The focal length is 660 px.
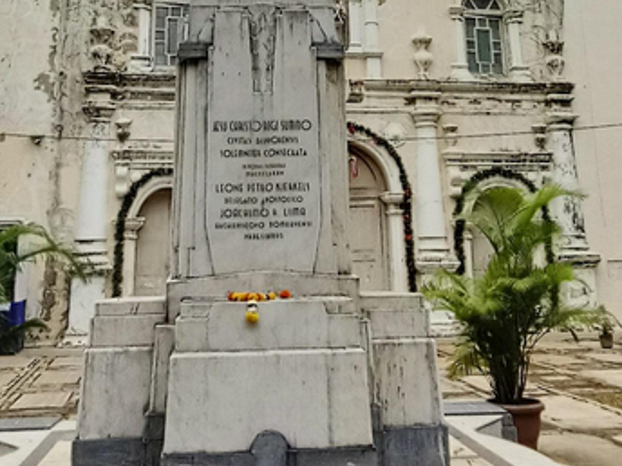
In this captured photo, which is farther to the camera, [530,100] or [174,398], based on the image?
[530,100]

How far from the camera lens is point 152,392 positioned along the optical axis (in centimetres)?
332

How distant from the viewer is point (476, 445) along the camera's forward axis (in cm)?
424

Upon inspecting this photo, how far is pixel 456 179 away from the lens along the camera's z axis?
14.5 m

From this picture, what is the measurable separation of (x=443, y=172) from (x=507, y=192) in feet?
28.9

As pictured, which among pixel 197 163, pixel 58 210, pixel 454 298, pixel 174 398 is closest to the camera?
pixel 174 398

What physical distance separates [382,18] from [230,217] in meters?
12.7

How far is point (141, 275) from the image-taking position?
13.1m

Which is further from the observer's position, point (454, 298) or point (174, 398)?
point (454, 298)

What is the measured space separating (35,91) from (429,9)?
345 inches

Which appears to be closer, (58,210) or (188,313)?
(188,313)

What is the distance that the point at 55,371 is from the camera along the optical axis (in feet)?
32.1

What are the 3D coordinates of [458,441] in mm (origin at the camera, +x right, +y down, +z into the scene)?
(1008, 1439, 4387)

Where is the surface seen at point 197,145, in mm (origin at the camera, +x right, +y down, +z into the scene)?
(-636, -478, 3736)

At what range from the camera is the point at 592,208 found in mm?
14828

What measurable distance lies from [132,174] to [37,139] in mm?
2015

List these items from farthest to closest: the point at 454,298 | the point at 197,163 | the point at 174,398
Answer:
the point at 454,298, the point at 197,163, the point at 174,398

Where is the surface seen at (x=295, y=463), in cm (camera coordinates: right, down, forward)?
(-7, 110, 303)

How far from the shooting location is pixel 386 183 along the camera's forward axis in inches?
563

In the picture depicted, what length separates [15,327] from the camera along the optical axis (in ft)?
15.8

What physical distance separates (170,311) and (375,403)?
1.21 m

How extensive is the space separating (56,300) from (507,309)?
10.3 m

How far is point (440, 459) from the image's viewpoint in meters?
3.49
